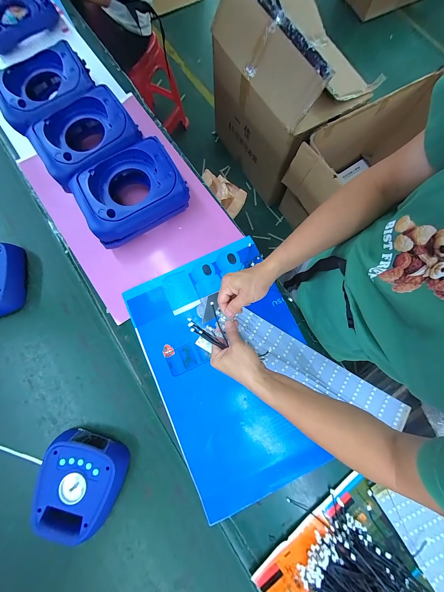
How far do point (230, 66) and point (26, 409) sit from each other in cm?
141.2

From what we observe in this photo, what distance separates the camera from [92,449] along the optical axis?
0.421 m

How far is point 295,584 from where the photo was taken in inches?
15.51

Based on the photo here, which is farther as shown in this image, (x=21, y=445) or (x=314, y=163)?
(x=314, y=163)

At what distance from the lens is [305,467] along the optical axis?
0.430 metres

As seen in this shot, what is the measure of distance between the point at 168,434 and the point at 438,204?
56.3cm

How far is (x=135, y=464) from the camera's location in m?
0.444

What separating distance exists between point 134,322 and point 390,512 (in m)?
0.637

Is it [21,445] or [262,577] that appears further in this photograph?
[21,445]

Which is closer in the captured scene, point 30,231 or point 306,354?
point 306,354

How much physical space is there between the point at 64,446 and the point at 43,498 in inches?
3.49

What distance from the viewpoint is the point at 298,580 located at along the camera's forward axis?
0.396 meters

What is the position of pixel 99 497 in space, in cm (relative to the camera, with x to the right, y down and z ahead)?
(-23.0, 37.7, 39.8)

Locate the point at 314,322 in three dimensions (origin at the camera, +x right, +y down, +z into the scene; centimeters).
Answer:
(19.7, 5.7, 45.2)

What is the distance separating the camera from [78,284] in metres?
0.515

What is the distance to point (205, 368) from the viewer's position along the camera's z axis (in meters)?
0.482

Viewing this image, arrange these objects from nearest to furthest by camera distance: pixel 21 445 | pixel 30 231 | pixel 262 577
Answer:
pixel 262 577
pixel 21 445
pixel 30 231

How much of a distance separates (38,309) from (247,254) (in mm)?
516

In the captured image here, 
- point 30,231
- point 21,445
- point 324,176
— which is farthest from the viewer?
point 324,176

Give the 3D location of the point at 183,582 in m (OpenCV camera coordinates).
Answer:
(-0.074, 0.553, 0.410)

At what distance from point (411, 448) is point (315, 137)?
1.016m

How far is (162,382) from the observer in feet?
1.543

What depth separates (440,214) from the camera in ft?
0.660
